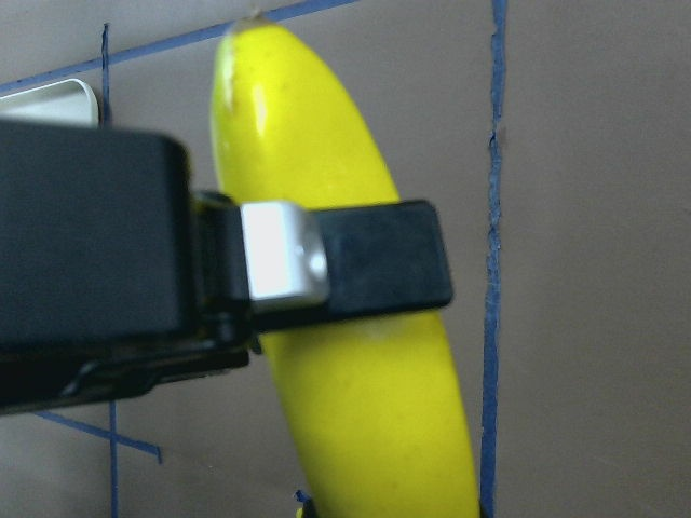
Nearer to camera: the spot at pixel (385, 183), or the spot at pixel (673, 498)?
A: the spot at pixel (673, 498)
B: the spot at pixel (385, 183)
B
Is the spot at pixel (485, 283) less than 20 cm away from where the picture was taken?
A: Yes
B: No
B
What distance is the spot at pixel (219, 379) from the camera at?
A: 45 cm
B: 74 cm
C: 17 cm
D: 28 cm
A
How far is the spot at pixel (46, 241) from me, looking through this camera?
A: 11 cm
B: 17 cm
C: 7 cm
C
